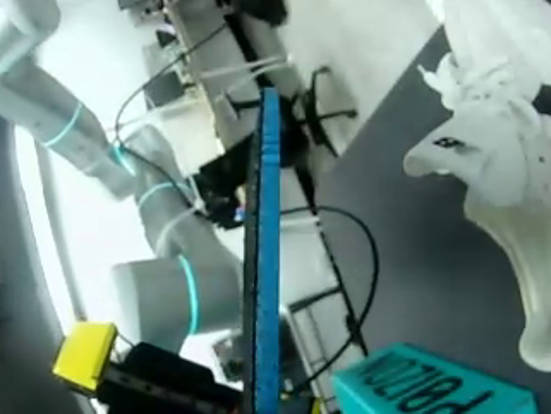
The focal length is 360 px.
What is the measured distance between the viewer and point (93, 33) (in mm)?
3602

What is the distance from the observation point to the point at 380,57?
169.8 centimetres

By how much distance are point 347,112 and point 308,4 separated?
2.673ft

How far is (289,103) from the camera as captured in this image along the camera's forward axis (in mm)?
2249

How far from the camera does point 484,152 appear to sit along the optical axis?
0.165 meters

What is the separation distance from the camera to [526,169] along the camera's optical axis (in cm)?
16.3

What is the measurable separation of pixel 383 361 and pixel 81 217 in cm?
331.2

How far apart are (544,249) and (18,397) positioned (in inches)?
145.20

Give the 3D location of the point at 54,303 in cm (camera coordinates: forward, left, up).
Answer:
(251.0, 182.6, -69.3)

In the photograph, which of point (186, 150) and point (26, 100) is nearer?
point (26, 100)

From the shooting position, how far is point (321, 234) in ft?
10.871

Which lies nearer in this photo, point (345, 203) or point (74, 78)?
point (345, 203)

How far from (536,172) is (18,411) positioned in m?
3.709

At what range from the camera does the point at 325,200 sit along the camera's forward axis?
34.51 inches

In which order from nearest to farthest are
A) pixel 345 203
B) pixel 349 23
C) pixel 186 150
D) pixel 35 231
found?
pixel 345 203
pixel 349 23
pixel 35 231
pixel 186 150

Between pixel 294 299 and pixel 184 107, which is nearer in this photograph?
pixel 294 299

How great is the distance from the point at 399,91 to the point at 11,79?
518 mm

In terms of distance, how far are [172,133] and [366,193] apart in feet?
10.034

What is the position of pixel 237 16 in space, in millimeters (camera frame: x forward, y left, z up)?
(3779, 403, 2241)

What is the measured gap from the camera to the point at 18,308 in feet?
8.449

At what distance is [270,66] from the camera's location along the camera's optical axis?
2952mm

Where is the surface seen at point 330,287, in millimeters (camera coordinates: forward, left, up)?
(3210, -502, -722)

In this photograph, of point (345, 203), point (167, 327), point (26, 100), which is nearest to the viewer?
point (167, 327)
